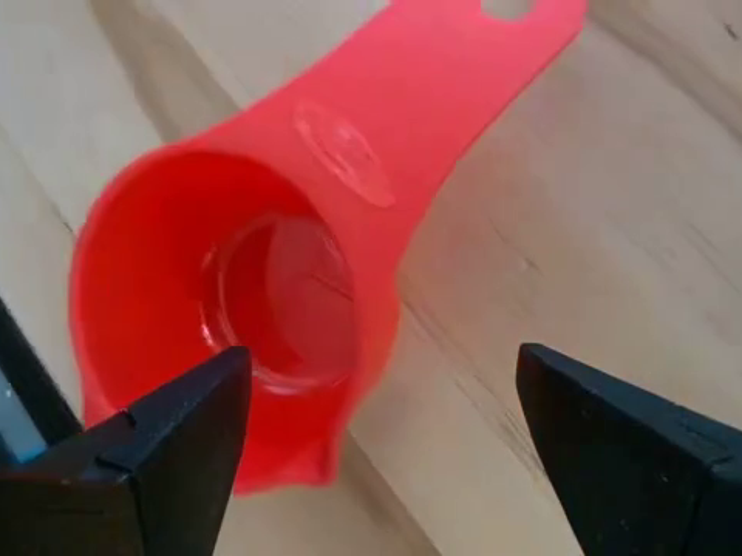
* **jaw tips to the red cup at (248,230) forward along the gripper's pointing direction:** 5.3 cm
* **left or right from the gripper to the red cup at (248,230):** left
